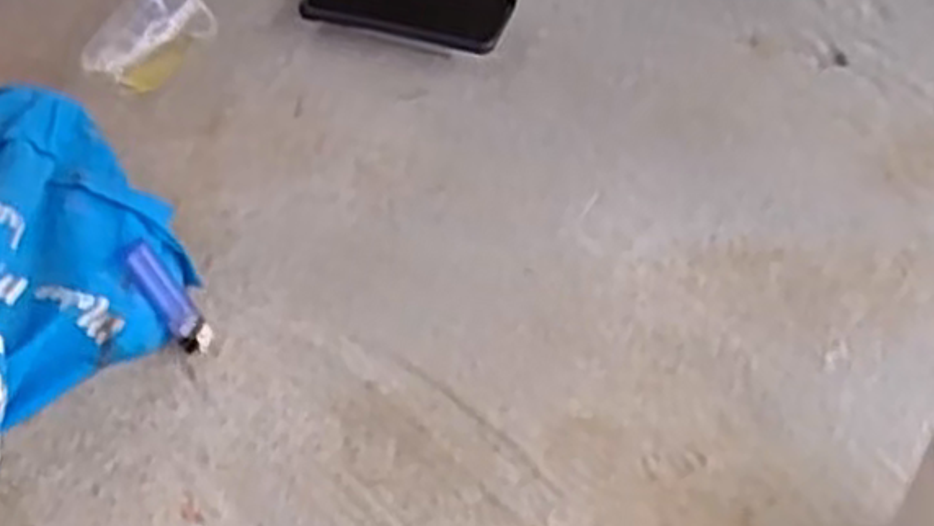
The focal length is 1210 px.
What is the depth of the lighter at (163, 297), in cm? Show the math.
Edge pixels: (132, 245), (206, 351)
Physical span ≈ 8.3 cm
Apparent span = √((206 - 132)² + (351 - 245)²) = 129 px
Depth = focal length · physical span / apparent span = 1210 · 8.3 / 129 = 77.9 cm
